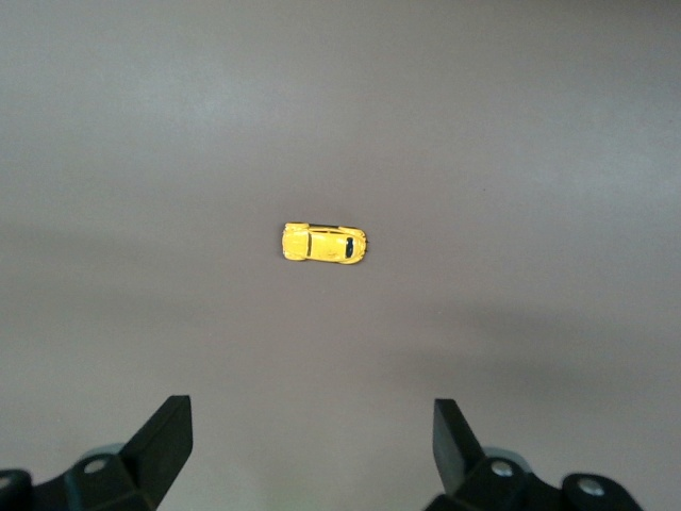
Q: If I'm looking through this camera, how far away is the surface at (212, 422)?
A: The surface at (212, 422) sits about 59.2 centimeters away.
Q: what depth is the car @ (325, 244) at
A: Roughly 50.4 centimeters from the viewpoint.
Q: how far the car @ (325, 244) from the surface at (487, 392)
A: They're about 30.5 centimeters apart.
